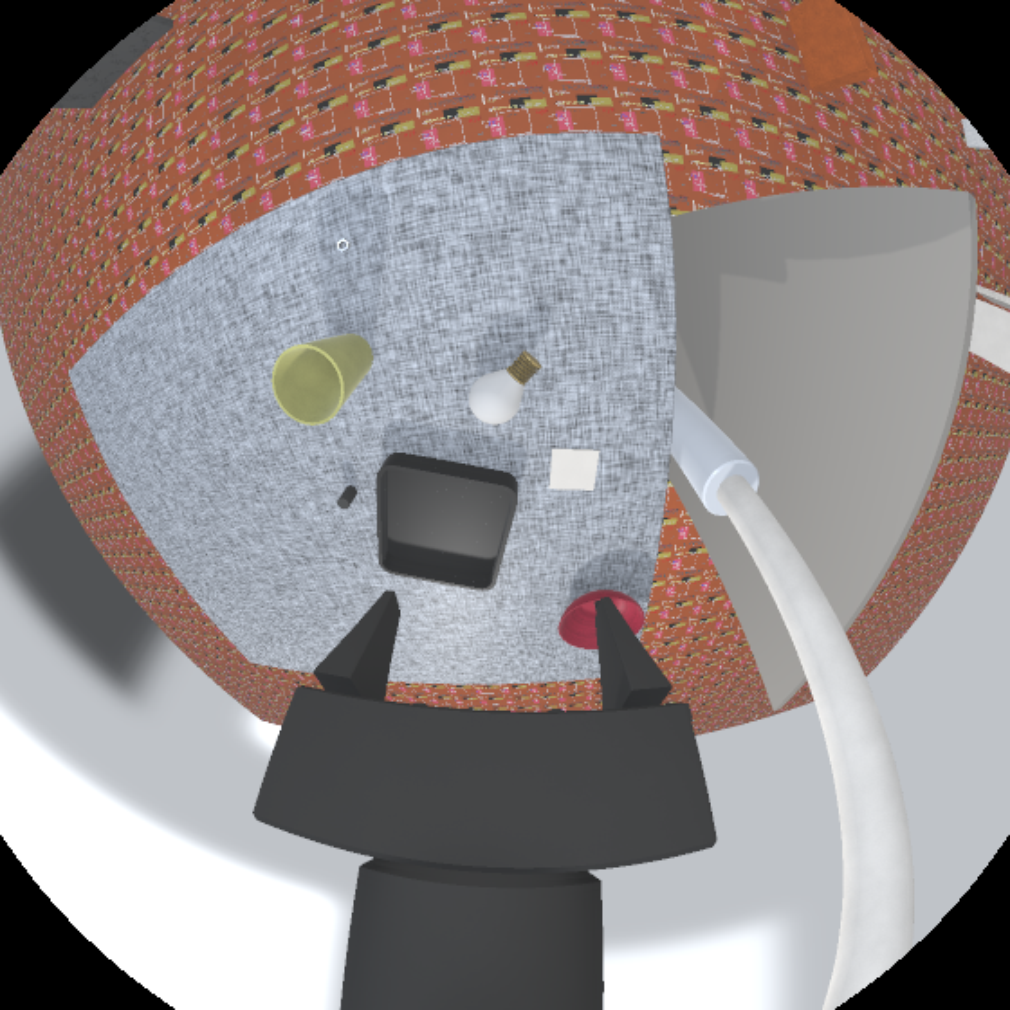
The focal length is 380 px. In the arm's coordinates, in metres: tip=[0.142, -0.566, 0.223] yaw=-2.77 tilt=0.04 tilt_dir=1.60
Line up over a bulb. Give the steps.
Bulb: pixel (502, 390)
Spot straight below the gripper: (514, 380)
Gap right in the image ≈ -0.011 m
Gap up in the image ≈ -0.010 m
Image right, in the arm's axes = (cos(yaw), sin(yaw)) = (cos(-2.77), sin(-2.77)) = (-0.932, -0.363)
Image up, in the arm's axes = (-sin(yaw), cos(yaw)) = (0.363, -0.932)
Move = gap right × image right + gap up × image up = -0.011 × (-0.932, -0.363) + (-0.010) × (0.363, -0.932) = (0.007, 0.013) m
New position = tip + move = (0.142, -0.566) + (0.007, 0.013) = (0.149, -0.553) m
Distance to move = √(0.007² + 0.013²) = 0.015 m
Lined up already (within 0.02 m)? 0.015 < 0.02, so yes
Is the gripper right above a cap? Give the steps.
Cap: pixel (347, 496)
Spot straight below the gripper: (514, 380)
Gap right in the image ≈ -0.217 m
Gap up in the image ≈ -0.158 m
Image right, in the arm's axes = (cos(yaw), sin(yaw)) = (cos(-2.77), sin(-2.77)) = (-0.932, -0.363)
Image up, in the arm's axes = (-sin(yaw), cos(yaw)) = (0.363, -0.932)
Move = gap right × image right + gap up × image up = -0.217 × (-0.932, -0.363) + (-0.158) × (0.363, -0.932) = (0.145, 0.226) m
New position = tip + move = (0.142, -0.566) + (0.145, 0.226) = (0.287, -0.340) m
Distance to move = √(0.145² + 0.226²) = 0.269 m
Lined up (within 0.02 m)? 0.269 ≥ 0.02, so no
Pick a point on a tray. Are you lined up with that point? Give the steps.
Tray: pixel (444, 520)
Spot straight below the gripper: (514, 380)
Gap right in the image ≈ -0.092 m
Gap up in the image ≈ -0.209 m
Image right, in the arm's axes = (cos(yaw), sin(yaw)) = (cos(-2.77), sin(-2.77)) = (-0.932, -0.363)
Image up, in the arm's axes = (-sin(yaw), cos(yaw)) = (0.363, -0.932)
Move = gap right × image right + gap up × image up = -0.092 × (-0.932, -0.363) + (-0.209) × (0.363, -0.932) = (0.010, 0.228) m
New position = tip + move = (0.142, -0.566) + (0.010, 0.228) = (0.152, -0.338) m
Distance to move = √(0.010² + 0.228²) = 0.228 m
Lined up (within 0.02 m)? 0.228 ≥ 0.02, so no
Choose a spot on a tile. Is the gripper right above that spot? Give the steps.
Tile: pixel (574, 469)
Spot straight below the gripper: (514, 380)
Gap right in the image ≈ 0.076 m
Gap up in the image ≈ -0.123 m
Image right, in the arm's axes = (cos(yaw), sin(yaw)) = (cos(-2.77), sin(-2.77)) = (-0.932, -0.363)
Image up, in the arm's axes = (-sin(yaw), cos(yaw)) = (0.363, -0.932)
Move = gap right × image right + gap up × image up = 0.076 × (-0.932, -0.363) + (-0.123) × (0.363, -0.932) = (-0.115, 0.087) m
New position = tip + move = (0.142, -0.566) + (-0.115, 0.087) = (0.027, -0.479) m
Distance to move = √((-0.115)² + 0.087²) = 0.144 m
Lined up (within 0.02 m)? 0.144 ≥ 0.02, so no
